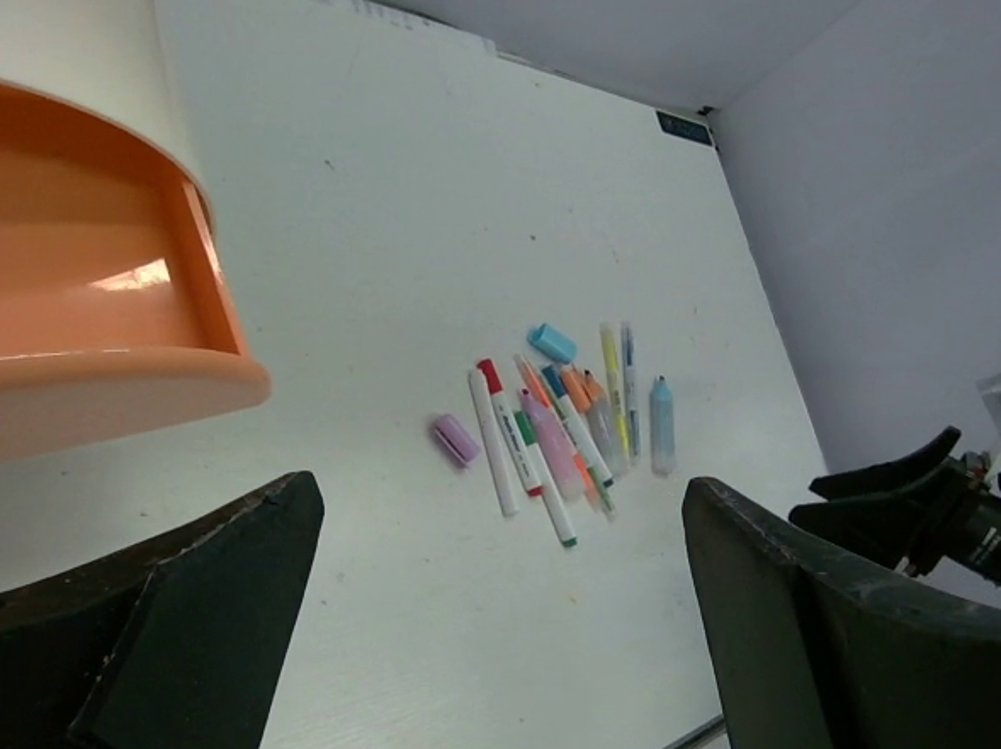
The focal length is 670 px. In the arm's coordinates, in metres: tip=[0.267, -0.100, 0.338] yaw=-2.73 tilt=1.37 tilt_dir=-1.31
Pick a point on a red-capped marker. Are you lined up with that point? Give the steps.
Red-capped marker: at (529, 479)
Spot straight below the gripper: (192, 627)
Error right in the picture ≈ 0.236 m
Error up in the picture ≈ 0.136 m
Picture right, in the arm's axes = (cos(yaw), sin(yaw)) = (cos(-2.73), sin(-2.73)) = (-0.916, -0.400)
Picture up, in the arm's axes = (-sin(yaw), cos(yaw)) = (0.400, -0.916)
Move = error right × picture right + error up × picture up = 0.236 × (-0.916, -0.400) + 0.136 × (0.400, -0.916) = (-0.162, -0.219) m
Goal = tip + move = (0.267, -0.100) + (-0.162, -0.219) = (0.105, -0.319) m
Distance to move = √((-0.162)² + (-0.219)²) = 0.272 m
Lined up (within 0.02 m)? 0.272 ≥ 0.02, so no
